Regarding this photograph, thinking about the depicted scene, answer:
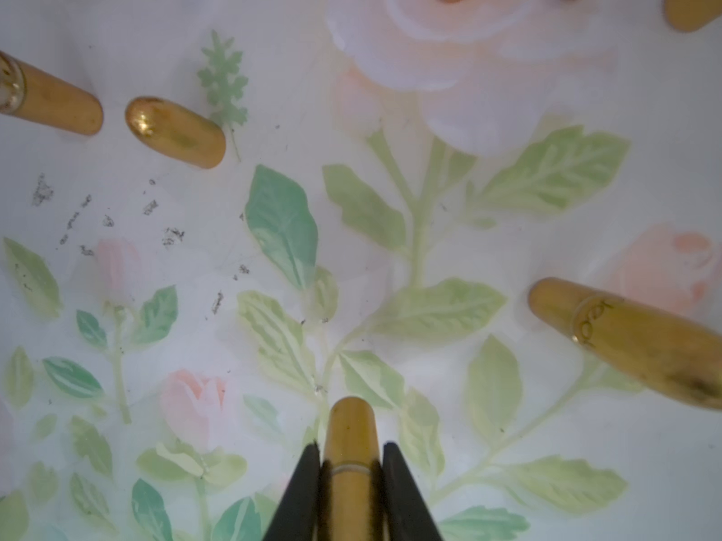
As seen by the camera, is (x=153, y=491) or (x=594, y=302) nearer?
(x=594, y=302)

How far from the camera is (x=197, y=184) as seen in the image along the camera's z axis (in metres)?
0.14

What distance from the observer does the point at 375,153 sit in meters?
0.13

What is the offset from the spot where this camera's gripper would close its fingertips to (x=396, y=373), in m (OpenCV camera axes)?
(0.020, -0.007, 0.052)

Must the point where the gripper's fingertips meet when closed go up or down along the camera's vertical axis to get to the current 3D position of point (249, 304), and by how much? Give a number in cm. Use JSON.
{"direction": "up", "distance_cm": 3.8}

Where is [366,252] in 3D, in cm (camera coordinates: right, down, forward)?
(0.2, -0.7, 13.8)

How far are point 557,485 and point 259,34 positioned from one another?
236 mm

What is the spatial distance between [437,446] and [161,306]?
0.507 feet

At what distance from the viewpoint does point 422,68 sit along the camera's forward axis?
125 mm

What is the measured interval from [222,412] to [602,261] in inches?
7.56

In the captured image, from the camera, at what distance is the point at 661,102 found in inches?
4.76

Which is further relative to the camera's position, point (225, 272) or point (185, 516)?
point (185, 516)

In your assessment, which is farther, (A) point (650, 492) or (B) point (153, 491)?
(B) point (153, 491)

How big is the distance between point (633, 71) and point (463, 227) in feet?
0.26

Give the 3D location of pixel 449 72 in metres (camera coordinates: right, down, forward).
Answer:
(0.035, -0.073, 0.125)

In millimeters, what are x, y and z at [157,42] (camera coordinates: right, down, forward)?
(-89, -92, 132)

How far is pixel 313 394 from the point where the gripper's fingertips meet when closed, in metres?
0.06

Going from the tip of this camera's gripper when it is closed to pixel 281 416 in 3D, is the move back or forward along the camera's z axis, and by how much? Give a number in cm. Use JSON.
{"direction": "forward", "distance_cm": 6.1}

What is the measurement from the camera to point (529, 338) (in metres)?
0.14

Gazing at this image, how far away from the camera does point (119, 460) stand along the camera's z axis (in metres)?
0.17

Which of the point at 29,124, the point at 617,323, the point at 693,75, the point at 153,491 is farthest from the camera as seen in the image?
the point at 153,491

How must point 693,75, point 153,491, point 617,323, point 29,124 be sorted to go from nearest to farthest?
point 617,323 < point 693,75 < point 29,124 < point 153,491

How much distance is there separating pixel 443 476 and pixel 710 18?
198 millimetres

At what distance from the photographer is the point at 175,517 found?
17.1cm

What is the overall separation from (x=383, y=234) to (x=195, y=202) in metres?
0.09

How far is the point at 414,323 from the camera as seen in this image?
14.1 cm

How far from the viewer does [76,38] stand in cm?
13.5
